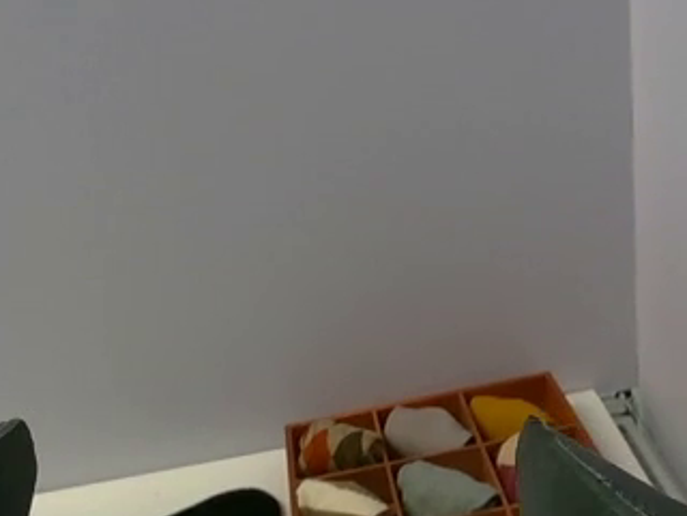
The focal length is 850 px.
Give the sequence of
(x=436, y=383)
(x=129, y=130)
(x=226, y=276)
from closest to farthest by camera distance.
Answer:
(x=129, y=130)
(x=226, y=276)
(x=436, y=383)

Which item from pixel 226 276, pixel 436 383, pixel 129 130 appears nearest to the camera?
pixel 129 130

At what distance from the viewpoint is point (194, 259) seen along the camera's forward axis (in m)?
0.752

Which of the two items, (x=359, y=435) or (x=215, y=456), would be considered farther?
(x=215, y=456)

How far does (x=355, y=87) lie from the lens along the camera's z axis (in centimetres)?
70.0

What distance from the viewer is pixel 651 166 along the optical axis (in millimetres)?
709

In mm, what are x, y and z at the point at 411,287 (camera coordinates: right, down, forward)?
(61, 28, 779)

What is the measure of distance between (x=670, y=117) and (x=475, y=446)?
11.98 inches

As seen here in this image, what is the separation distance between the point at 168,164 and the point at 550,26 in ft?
1.075

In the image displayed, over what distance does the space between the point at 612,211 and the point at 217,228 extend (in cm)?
34.8

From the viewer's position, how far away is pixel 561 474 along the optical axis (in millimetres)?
122

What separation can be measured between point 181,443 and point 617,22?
0.550 m

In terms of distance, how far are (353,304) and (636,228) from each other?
261mm

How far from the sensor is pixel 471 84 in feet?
2.317

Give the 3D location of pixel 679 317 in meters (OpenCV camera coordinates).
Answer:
(0.275, 0.050, 0.702)

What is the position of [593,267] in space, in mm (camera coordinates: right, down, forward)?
(227, 10, 783)

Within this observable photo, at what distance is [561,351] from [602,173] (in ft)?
0.585

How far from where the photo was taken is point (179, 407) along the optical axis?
32.17 inches

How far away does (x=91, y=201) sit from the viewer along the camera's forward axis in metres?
0.723

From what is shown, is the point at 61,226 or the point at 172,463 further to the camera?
the point at 172,463

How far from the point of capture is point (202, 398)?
81.5 cm

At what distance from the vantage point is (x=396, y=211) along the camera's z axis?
0.747 metres

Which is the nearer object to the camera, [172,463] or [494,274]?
[494,274]
